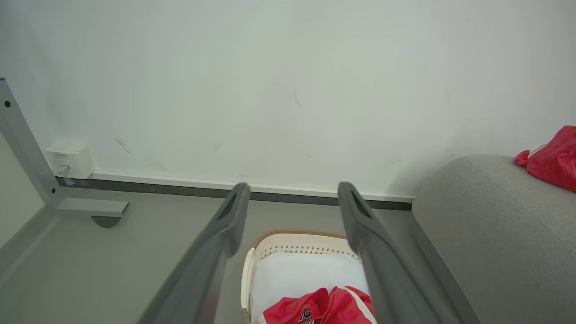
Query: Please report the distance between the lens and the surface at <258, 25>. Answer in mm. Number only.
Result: 483
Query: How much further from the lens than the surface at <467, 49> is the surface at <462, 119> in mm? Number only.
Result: 117
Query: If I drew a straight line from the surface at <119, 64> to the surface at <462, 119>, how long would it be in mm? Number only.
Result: 945
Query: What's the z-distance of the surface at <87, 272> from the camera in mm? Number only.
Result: 494
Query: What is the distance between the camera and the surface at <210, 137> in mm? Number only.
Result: 630
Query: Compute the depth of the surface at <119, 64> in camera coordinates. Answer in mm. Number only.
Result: 503
